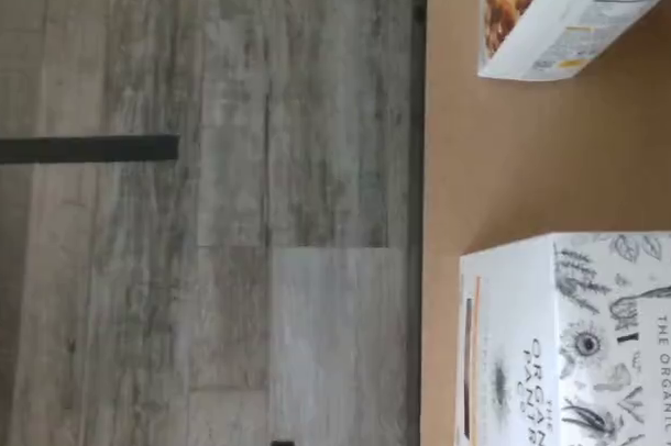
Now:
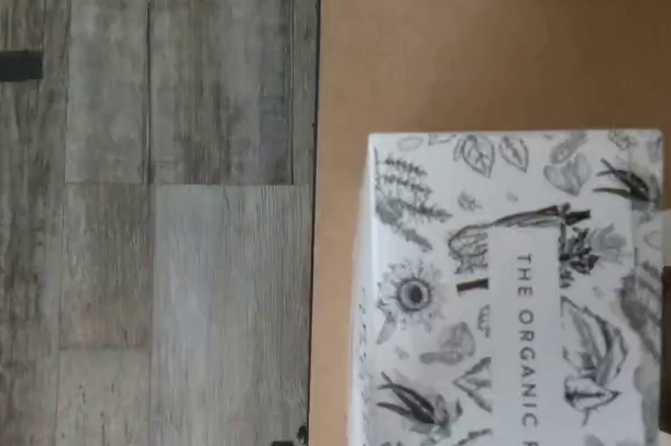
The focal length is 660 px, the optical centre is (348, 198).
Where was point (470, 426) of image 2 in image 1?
[629, 433]
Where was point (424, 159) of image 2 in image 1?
[589, 251]
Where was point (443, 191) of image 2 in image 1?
[605, 273]
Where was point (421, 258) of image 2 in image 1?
[592, 319]
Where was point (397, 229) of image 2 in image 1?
[573, 299]
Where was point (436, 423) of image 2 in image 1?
[606, 431]
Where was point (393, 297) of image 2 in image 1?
[572, 346]
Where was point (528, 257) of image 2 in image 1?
[664, 318]
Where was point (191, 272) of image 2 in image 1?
[302, 323]
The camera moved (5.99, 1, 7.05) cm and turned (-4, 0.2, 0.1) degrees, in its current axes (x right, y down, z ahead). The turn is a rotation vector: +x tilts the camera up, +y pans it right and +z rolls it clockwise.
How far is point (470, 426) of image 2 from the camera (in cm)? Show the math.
Match in image 1: (629, 433)
Lens distortion: small
Corrected for the turn = (629, 433) rotated by (4, -0.2, -0.1) degrees = (621, 381)
Shift in x = 621 - 470 = 151 px
Pixels from centre = 621 - 348 = 273 px
Depth = (focal length × move right - pixels from centre × move ahead) / shift = (660 × 5.99 - 273 × 7.05) / 151 = (3953.4 - 1924.65) / 151 = 2028.75 / 151 = 13.4 cm
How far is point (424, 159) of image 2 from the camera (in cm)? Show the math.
Match in image 1: (589, 251)
Lens distortion: small
Corrected for the turn = (589, 251) rotated by (4, -0.2, -0.1) degrees = (586, 204)
Shift in x = 586 - 424 = 162 px
Pixels from centre = 586 - 348 = 238 px
Depth = (focal length × move right - pixels from centre × move ahead) / shift = (660 × 5.99 - 238 × 7.05) / 162 = (3953.4 - 1677.9) / 162 = 2275.5 / 162 = 14.0 cm
